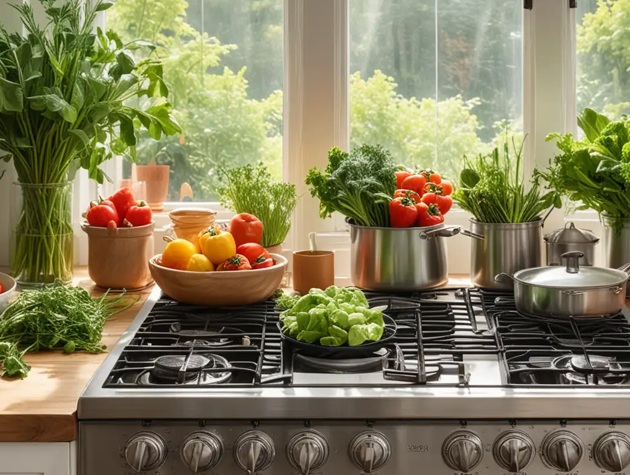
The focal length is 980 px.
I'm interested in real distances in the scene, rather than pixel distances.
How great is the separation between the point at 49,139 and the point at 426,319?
1.12 metres

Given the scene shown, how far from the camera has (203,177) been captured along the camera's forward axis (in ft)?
9.93

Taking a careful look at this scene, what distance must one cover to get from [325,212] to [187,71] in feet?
2.24

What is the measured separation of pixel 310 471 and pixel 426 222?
0.87 meters

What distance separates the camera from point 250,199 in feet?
8.90

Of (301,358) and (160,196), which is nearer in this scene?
(301,358)

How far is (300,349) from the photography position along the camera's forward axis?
216 cm

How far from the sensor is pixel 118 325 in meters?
2.44

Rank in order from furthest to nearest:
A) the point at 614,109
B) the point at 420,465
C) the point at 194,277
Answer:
the point at 614,109, the point at 194,277, the point at 420,465

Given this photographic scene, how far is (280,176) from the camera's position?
3.00 m

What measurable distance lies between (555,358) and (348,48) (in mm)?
1259

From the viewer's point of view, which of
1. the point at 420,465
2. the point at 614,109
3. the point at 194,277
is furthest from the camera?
the point at 614,109

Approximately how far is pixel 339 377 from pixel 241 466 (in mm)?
271

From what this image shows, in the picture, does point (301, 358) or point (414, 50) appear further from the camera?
point (414, 50)

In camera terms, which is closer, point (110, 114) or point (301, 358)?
point (301, 358)

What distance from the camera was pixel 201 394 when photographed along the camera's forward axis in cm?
192

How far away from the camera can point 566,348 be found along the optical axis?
2137 mm

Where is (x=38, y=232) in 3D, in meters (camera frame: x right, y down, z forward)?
(-0.75, -0.02, 2.74)

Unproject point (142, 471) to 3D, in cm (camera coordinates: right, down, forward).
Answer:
(-32, 44, 191)

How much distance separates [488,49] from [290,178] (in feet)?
2.35

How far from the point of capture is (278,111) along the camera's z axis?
2.98m

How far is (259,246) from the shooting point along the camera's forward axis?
8.37ft

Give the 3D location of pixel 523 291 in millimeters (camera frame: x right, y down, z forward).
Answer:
(503, 131, 2342)
